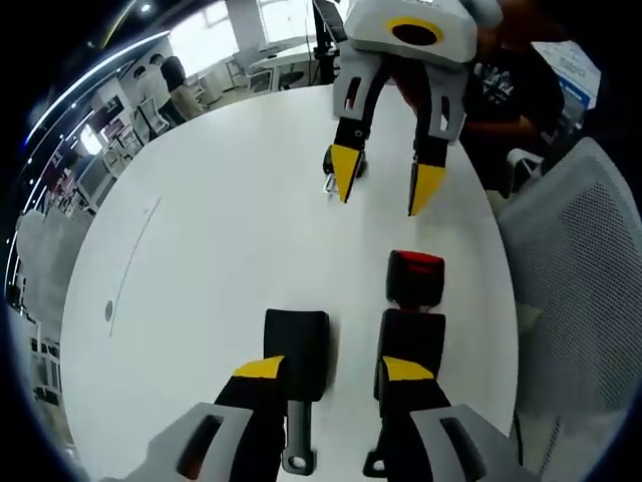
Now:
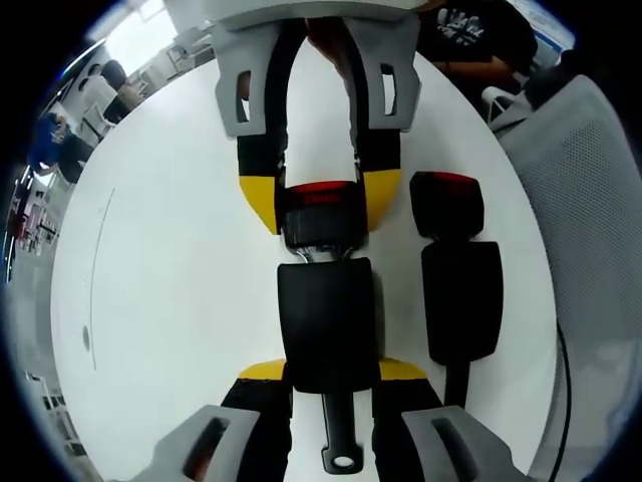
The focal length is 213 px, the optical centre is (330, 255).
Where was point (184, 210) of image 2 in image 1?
[216, 240]
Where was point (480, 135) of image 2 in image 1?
[478, 208]
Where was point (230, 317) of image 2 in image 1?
[234, 329]
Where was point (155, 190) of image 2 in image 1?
[196, 214]
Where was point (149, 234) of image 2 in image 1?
[185, 250]
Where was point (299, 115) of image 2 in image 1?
[319, 179]
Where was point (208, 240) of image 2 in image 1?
[230, 269]
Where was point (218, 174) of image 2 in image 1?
[247, 218]
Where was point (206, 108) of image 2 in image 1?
[247, 151]
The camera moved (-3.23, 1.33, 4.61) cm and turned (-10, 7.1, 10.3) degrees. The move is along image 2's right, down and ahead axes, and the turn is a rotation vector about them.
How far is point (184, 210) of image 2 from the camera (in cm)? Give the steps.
In image 1: (216, 240)
Lens distortion: too large to triangulate
Depth ≈ 16.3 cm
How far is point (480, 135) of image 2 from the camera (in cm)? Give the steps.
In image 1: (478, 208)
Lens distortion: too large to triangulate
Depth ≈ 16.4 cm
